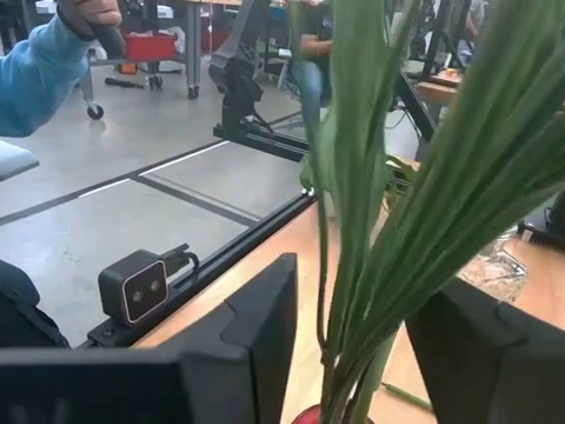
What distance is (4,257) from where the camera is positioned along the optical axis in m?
1.652

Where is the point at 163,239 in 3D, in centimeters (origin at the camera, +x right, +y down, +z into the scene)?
(-55.7, 13.1, 185.4)

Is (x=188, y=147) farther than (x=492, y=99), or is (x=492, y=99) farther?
(x=188, y=147)

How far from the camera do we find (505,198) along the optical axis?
0.221 feet

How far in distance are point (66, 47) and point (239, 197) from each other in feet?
5.749

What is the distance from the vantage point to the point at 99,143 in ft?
9.274

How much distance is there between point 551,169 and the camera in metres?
0.064

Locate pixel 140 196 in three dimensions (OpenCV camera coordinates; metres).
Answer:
(-0.785, -0.089, 2.206)

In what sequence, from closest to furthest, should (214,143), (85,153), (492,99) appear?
(492,99) < (85,153) < (214,143)

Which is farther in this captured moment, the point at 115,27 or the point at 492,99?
the point at 115,27

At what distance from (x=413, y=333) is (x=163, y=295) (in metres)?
0.283

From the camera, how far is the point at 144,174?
2.440 m

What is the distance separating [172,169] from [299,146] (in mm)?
1997

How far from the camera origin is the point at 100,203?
6.908 feet

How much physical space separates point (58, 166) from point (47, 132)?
2.134 ft

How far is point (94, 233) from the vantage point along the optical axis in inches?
72.95

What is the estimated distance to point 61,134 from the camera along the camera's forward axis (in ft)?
9.496

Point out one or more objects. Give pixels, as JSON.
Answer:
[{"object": "green stems", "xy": [358, 177]}]
